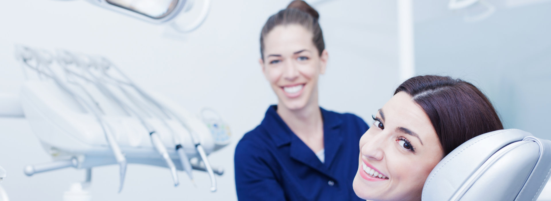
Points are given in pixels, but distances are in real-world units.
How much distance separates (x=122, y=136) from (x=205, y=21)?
997 mm

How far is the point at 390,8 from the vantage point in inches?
110

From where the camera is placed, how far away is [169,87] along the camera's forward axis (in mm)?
1588

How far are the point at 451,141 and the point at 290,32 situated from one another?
66 cm

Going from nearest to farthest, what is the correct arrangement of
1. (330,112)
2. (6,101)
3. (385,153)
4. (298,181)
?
1. (385,153)
2. (6,101)
3. (298,181)
4. (330,112)

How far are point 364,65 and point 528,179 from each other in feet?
6.93

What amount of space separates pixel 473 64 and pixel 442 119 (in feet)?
4.12

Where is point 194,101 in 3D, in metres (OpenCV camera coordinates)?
(-0.35, 0.01, 1.67)

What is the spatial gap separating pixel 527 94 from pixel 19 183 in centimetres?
186

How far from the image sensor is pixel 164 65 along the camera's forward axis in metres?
1.58

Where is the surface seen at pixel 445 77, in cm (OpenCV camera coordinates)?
(33, -4, 75)

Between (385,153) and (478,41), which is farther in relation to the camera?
(478,41)

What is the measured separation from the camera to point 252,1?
194 cm

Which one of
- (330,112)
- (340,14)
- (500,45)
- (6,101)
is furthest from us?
(340,14)

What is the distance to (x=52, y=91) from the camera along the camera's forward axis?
86cm

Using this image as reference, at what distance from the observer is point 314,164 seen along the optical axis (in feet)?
3.77

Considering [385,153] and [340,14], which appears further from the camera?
[340,14]

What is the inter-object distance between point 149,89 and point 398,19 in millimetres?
1187

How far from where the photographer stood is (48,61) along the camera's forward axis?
3.03 ft

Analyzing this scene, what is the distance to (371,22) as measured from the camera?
268cm

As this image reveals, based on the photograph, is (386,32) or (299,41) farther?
(386,32)

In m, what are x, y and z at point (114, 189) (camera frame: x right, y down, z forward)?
(-0.58, 0.32, 1.39)

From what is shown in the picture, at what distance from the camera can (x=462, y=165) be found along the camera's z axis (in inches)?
21.8
